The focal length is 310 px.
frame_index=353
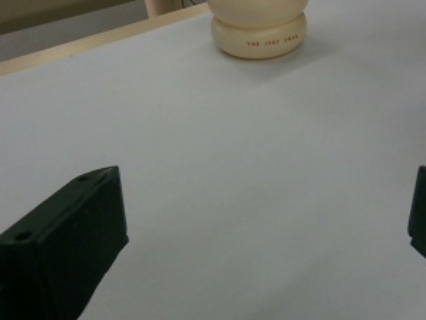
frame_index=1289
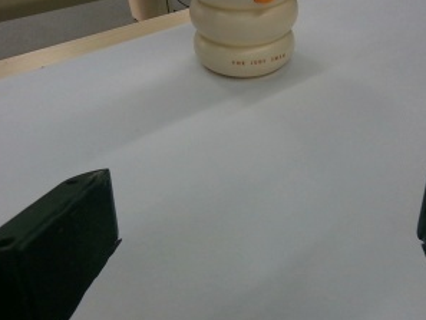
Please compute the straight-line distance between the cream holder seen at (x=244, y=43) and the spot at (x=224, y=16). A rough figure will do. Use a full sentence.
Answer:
The direct distance between the cream holder seen at (x=244, y=43) and the spot at (x=224, y=16) works out to 3 cm.
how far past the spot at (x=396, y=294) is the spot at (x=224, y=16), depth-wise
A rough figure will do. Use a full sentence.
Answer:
Relative to the camera, the spot at (x=224, y=16) is deeper than the spot at (x=396, y=294) by 11 cm.
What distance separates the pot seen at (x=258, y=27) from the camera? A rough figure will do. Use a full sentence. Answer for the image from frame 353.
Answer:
The pot seen at (x=258, y=27) has a depth from the camera of 29 cm.
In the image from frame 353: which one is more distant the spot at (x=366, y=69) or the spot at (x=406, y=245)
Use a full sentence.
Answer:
When the spot at (x=366, y=69) and the spot at (x=406, y=245) are compared by camera distance, the farther is the spot at (x=366, y=69).
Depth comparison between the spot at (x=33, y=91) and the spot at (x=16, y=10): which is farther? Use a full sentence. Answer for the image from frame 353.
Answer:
Out of the spot at (x=33, y=91) and the spot at (x=16, y=10), the one further from the camera is the spot at (x=16, y=10).
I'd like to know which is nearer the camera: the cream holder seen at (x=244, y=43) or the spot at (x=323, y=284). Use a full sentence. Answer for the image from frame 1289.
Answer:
Of the two, the cream holder seen at (x=244, y=43) and the spot at (x=323, y=284), the one nearest the camera is the spot at (x=323, y=284).
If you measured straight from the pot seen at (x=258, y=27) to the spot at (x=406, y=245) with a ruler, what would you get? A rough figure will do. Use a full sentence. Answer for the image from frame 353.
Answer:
In the real scene, the pot seen at (x=258, y=27) and the spot at (x=406, y=245) are separated by 22 cm, point to point.
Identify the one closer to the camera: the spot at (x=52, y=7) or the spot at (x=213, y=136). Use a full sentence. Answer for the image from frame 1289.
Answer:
Between the spot at (x=52, y=7) and the spot at (x=213, y=136), the lens is nearest to the spot at (x=213, y=136).
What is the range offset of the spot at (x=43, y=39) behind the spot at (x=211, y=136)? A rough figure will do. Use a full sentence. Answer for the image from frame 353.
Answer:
Subtracting the depth of the spot at (x=211, y=136) from that of the spot at (x=43, y=39) gives 142 cm.
